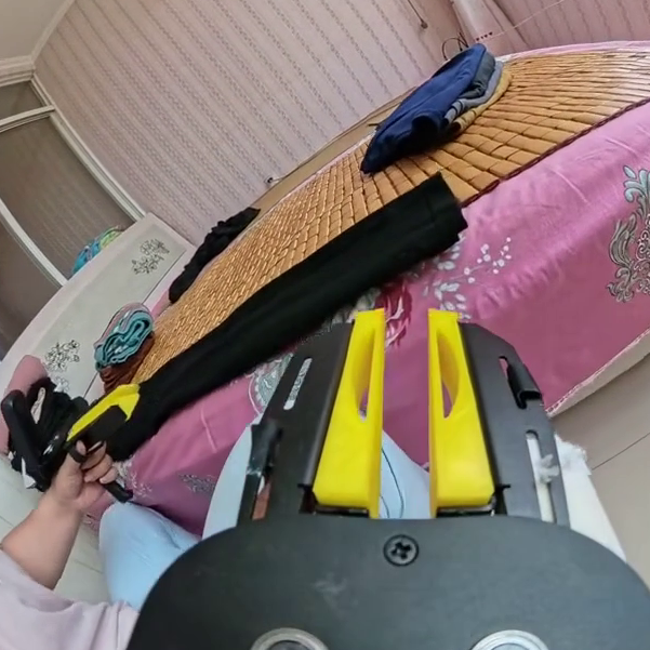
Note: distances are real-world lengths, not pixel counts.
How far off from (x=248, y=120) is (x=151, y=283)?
1.20 meters

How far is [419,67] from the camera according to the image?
1.42 m

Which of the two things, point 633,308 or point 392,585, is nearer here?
point 392,585

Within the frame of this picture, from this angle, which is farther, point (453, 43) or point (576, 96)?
point (453, 43)

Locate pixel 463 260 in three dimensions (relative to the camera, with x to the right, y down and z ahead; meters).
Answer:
(0.113, -0.054, 0.228)

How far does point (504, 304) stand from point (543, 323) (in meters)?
0.05

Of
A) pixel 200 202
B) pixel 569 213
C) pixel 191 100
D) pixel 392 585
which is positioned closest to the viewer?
pixel 392 585

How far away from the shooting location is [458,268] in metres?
0.23

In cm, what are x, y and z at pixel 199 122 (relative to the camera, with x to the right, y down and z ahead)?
(-92.3, -131.0, 173.8)

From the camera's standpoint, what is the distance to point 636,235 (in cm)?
16.2

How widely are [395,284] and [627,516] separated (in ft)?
1.91

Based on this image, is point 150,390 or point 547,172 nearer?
point 547,172

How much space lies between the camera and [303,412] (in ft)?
0.27

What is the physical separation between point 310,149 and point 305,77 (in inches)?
19.04

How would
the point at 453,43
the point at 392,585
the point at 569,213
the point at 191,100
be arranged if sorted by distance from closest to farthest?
the point at 392,585, the point at 569,213, the point at 453,43, the point at 191,100

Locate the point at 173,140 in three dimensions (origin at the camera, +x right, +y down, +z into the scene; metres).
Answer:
(-1.131, -1.235, 1.810)

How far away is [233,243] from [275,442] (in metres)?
1.31

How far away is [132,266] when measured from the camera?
1.76 meters

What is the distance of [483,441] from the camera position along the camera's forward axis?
62mm

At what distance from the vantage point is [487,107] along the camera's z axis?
39.3 centimetres

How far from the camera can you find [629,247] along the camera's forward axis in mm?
170

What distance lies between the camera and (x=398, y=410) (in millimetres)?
279
